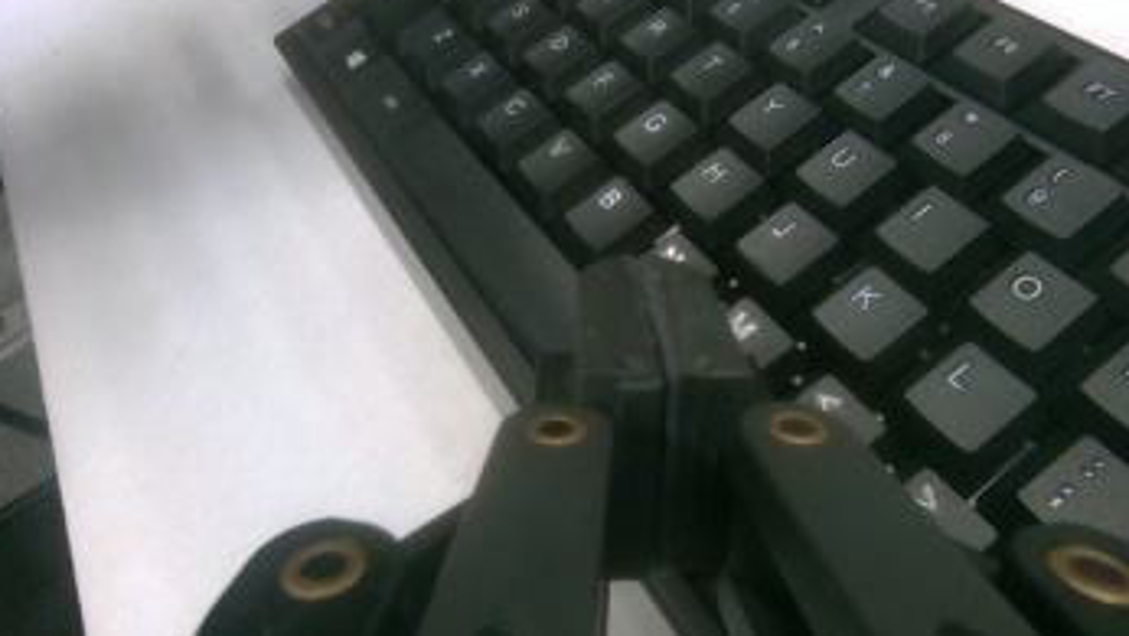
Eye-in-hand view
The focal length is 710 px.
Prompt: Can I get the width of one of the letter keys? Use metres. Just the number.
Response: 0.017

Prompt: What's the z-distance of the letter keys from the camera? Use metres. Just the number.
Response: 0.126

